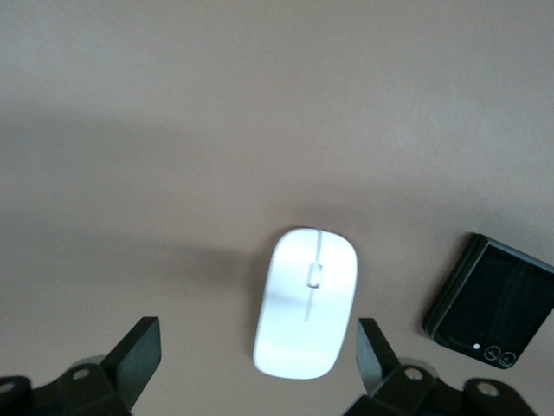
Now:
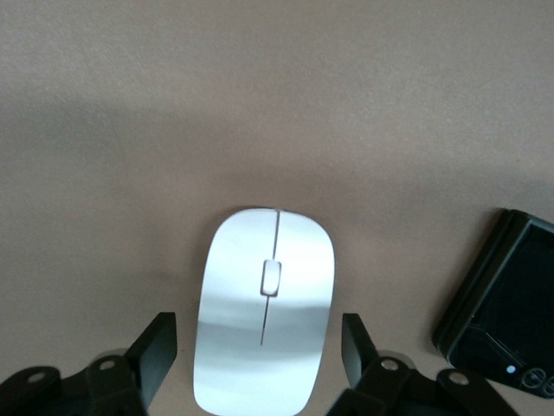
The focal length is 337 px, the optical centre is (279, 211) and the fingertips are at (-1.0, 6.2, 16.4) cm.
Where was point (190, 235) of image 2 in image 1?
[256, 244]
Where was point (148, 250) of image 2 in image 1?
[226, 253]
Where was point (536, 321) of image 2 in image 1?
[493, 312]
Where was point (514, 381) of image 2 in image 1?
[478, 355]
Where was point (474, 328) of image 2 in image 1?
[451, 316]
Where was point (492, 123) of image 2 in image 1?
[465, 173]
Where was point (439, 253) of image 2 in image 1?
[427, 262]
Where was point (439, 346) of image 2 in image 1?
[426, 329]
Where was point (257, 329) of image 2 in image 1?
[303, 309]
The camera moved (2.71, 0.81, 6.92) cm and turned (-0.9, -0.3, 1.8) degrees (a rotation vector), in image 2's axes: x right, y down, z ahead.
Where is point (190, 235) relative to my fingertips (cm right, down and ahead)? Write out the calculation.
In image 1: (256, 244)
Lens distortion: small
With the camera's turn undone = (256, 244) rotated by (0.9, 0.3, -1.8) degrees = (259, 239)
Parallax in x = 259 - 190 = 69 px
Pixels from centre = 259 - 279 = -20 px
Depth = (focal length * move right - pixels from centre * move ahead) / parallax = (337 * 2.71 - (-20) * 6.92) / 69 = (913.27 - (-138.4)) / 69 = 1051.67 / 69 = 15.2 cm
Right of the camera = (x - centre x) * depth / focal length = (190 - 279) * 15.2 / 337 = -4.0 cm
Down from the camera = (y - centre y) * depth / focal length = (235 - 211) * 15.2 / 337 = 1.1 cm
From the fingertips = (right, down, depth) - fingertips = (-4.0, 1.1, 15.2) - (-1.0, 6.2, 16.4) = (-3.0, -5.1, -1.2) cm
Would closing now pinch that exact spot? no
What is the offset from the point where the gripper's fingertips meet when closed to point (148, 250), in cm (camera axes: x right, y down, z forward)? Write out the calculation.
In image 1: (226, 253)
Lens distortion: small
With the camera's turn undone = (226, 253) rotated by (0.9, 0.3, -1.8) degrees = (229, 249)
Parallax in x = 229 - 148 = 81 px
Pixels from centre = 229 - 279 = -50 px
Depth = (focal length * move right - pixels from centre * move ahead) / parallax = (337 * 2.71 - (-50) * 6.92) / 81 = (913.27 - (-346)) / 81 = 1259.27 / 81 = 15.5 cm
Right of the camera = (x - centre x) * depth / focal length = (148 - 279) * 15.5 / 337 = -6.0 cm
Down from the camera = (y - centre y) * depth / focal length = (250 - 211) * 15.5 / 337 = 1.8 cm
From the fingertips = (right, down, depth) - fingertips = (-6.0, 1.8, 15.5) - (-1.0, 6.2, 16.4) = (-5.0, -4.4, -0.9) cm
Would closing now pinch that exact spot? no
